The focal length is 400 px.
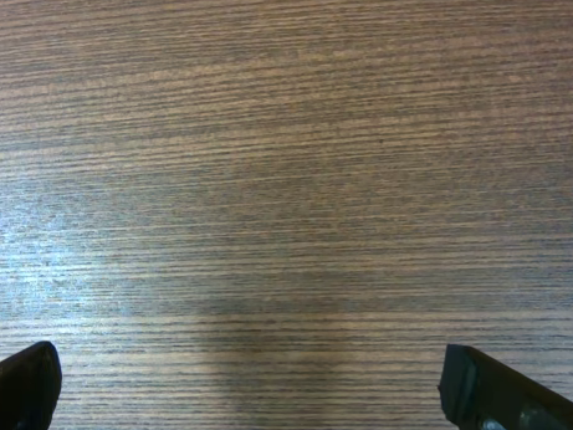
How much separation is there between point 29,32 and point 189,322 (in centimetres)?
13.6

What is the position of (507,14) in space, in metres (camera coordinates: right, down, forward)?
(0.080, -0.073, 0.151)

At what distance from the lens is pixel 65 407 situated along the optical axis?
0.136 m

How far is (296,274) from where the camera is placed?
139 millimetres

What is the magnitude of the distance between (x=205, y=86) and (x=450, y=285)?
11.2cm

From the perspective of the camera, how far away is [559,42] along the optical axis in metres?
0.148

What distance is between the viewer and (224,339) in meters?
0.137

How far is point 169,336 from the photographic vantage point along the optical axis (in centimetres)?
13.8

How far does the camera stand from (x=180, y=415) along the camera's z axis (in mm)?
134

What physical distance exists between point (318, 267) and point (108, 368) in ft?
0.268

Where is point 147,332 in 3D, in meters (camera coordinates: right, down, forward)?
(-0.049, 0.041, 0.138)

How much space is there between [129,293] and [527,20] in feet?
0.568

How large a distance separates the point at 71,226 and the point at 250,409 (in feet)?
0.303

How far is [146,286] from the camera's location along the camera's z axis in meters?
0.141

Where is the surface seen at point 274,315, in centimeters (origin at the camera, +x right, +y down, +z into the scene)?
(-0.4, 3.4, 13.8)

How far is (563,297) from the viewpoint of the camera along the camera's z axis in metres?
0.135

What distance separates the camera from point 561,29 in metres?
0.149

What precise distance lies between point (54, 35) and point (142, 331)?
125 millimetres
